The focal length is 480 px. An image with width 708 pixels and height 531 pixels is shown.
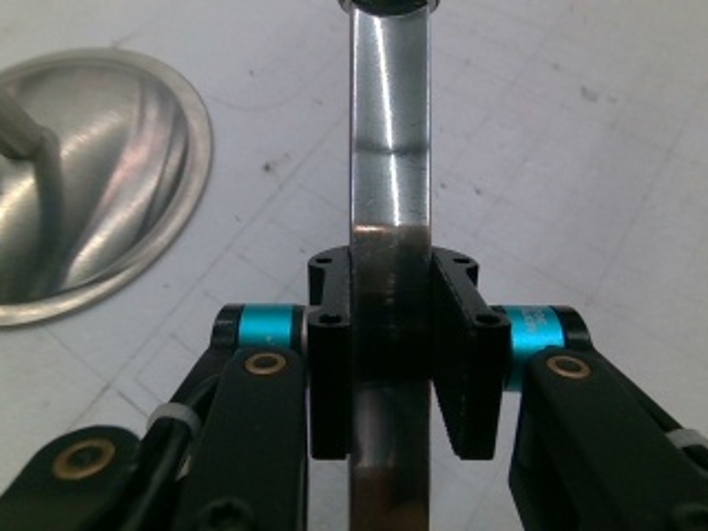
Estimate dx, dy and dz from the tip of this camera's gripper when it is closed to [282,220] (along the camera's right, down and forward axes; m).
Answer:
(-0.037, -0.025, 0.081)

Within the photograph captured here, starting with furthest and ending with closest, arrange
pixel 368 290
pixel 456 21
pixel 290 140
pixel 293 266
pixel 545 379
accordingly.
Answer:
pixel 456 21 → pixel 290 140 → pixel 293 266 → pixel 368 290 → pixel 545 379

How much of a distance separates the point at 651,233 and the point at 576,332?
136 mm

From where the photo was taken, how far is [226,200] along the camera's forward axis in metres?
0.199

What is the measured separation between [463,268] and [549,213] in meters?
0.115

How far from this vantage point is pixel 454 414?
0.263 ft

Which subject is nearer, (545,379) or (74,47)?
(545,379)

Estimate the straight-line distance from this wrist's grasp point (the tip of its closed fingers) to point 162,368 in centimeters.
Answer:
10.0

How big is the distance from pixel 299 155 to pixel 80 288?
10.3cm

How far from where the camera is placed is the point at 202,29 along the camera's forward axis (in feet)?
0.809

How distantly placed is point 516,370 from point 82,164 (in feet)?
0.644

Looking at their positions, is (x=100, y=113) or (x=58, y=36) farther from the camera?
(x=58, y=36)

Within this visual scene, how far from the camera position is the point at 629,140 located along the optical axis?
0.671 ft

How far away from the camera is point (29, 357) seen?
173 mm

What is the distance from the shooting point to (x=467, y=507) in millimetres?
147

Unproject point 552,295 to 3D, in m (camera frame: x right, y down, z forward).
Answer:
(0.072, 0.011, 0.176)

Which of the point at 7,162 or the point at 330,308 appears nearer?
the point at 330,308

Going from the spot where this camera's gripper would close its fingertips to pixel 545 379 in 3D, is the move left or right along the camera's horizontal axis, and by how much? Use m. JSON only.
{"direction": "right", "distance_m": 0.019}

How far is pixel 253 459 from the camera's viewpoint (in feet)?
0.170

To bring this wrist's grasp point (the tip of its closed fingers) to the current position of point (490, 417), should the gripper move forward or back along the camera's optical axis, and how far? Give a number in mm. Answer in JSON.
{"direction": "back", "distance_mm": 36}

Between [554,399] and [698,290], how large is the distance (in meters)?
0.149

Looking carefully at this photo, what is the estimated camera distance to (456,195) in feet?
0.643

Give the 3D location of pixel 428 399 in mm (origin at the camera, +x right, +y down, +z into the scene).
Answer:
(14, 25, 90)

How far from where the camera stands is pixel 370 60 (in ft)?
0.344

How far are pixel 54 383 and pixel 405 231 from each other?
0.484 feet

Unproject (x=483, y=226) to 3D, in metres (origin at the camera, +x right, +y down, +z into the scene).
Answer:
(0.051, -0.015, 0.189)

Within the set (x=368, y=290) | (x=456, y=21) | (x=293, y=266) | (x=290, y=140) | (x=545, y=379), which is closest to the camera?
(x=545, y=379)
